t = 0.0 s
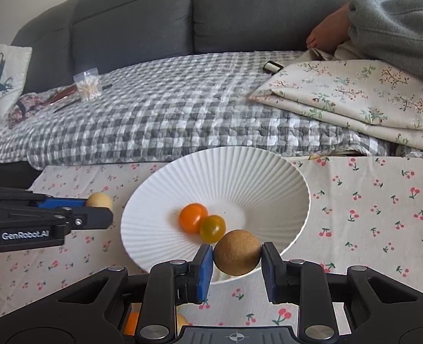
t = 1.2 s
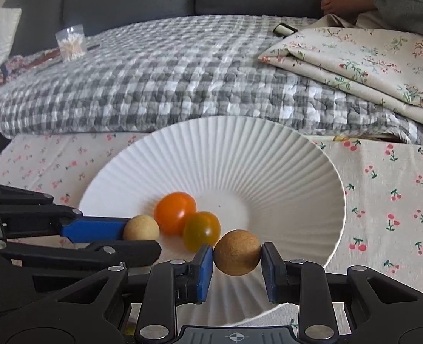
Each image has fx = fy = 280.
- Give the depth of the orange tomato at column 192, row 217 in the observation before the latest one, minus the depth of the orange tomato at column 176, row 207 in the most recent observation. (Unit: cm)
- 9.4cm
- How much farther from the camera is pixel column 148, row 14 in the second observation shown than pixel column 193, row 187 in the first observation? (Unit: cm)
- 40.9cm
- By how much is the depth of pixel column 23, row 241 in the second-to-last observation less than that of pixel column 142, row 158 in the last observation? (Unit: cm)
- 14.3cm
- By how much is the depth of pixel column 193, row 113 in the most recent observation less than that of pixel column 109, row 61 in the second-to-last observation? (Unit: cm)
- 65.9cm
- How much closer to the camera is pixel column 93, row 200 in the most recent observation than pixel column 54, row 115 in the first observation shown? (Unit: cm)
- 44.9cm
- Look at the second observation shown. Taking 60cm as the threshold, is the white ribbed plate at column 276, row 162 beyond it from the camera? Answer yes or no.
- No
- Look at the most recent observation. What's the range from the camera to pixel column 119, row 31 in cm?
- 75.0cm
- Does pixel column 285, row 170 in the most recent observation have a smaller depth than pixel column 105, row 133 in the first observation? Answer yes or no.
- Yes
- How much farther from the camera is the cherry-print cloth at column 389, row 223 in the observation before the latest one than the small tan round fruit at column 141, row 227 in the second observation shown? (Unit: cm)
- 7.8cm
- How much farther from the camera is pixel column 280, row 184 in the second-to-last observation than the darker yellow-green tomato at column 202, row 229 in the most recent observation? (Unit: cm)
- 12.0cm
